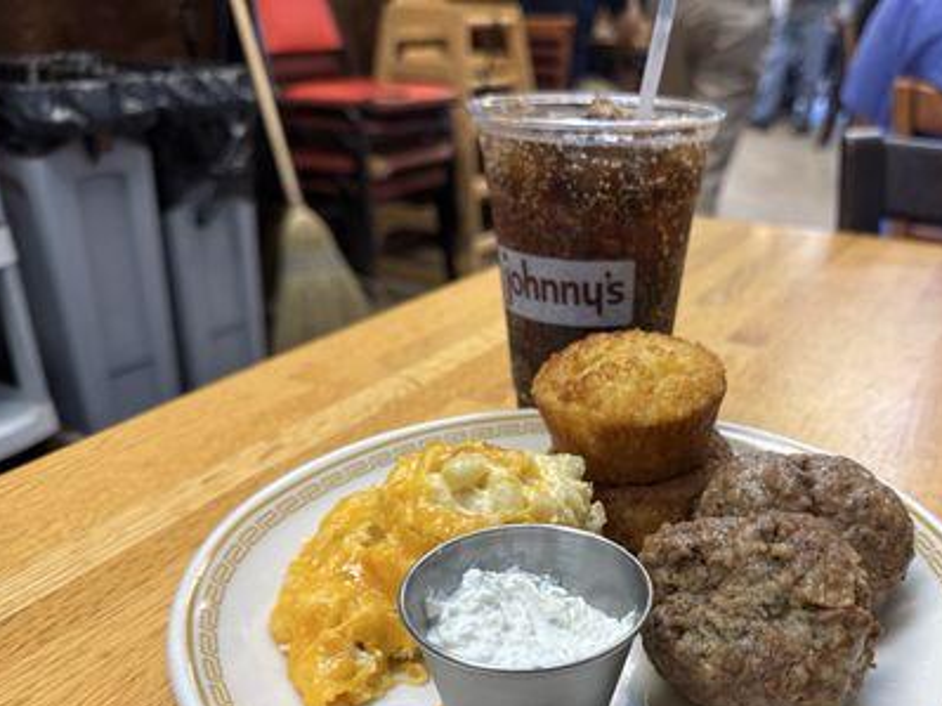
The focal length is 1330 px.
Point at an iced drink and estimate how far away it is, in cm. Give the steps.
Position in the image: (589, 213)
Endpoints: (527, 402), (615, 97)
Apparent size = √((615 - 527)² + (402 - 97)²) = 317 px
Physical size ≈ 12.1 cm
Depth = focal length × physical size / apparent size = 1330 × 12.1 / 317 = 50.8 cm
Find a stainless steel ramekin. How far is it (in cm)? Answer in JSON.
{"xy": [530, 695], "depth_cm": 35.4}
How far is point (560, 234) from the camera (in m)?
0.503
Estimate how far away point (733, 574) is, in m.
0.400
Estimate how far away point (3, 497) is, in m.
0.494
